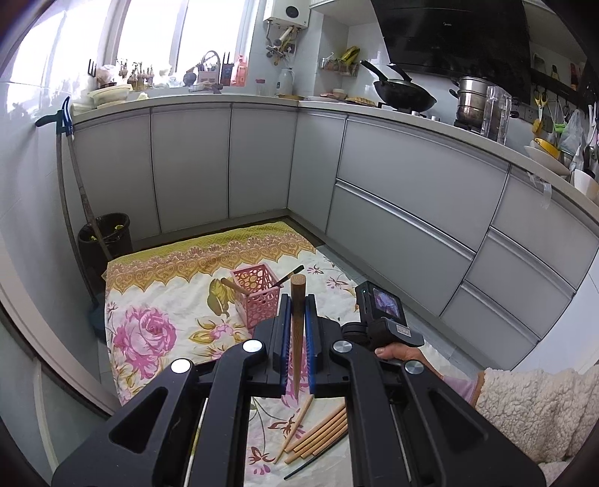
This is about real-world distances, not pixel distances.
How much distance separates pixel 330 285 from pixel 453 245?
496 mm

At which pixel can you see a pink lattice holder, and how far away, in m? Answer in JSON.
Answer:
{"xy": [257, 296], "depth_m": 0.391}

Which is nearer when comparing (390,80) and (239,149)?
(390,80)

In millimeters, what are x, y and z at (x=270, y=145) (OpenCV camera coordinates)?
(-166, -558, 1204)

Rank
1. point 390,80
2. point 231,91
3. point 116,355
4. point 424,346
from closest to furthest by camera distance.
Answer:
point 116,355 → point 424,346 → point 390,80 → point 231,91

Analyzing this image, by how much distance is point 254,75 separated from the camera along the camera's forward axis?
4.462ft

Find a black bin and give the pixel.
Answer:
[107,240]

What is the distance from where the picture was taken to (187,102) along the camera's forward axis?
812 millimetres

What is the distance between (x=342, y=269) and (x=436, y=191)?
0.621m

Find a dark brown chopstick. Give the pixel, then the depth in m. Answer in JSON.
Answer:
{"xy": [298, 337], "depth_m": 0.128}

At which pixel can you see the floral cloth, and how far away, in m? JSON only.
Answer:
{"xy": [157, 300], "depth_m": 0.437}

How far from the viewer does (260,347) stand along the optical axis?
7.7 cm

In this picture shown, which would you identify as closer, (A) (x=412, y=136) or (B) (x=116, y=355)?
(B) (x=116, y=355)

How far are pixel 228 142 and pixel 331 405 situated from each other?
3.798 feet

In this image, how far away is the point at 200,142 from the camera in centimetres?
96.8

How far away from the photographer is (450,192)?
65.9 centimetres

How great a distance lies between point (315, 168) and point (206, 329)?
101.6 cm

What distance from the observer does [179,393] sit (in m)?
0.051

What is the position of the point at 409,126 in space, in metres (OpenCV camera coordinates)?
(0.408, -0.441, 0.709)

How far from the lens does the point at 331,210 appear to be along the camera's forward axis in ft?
3.880

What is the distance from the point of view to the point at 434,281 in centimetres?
78.5
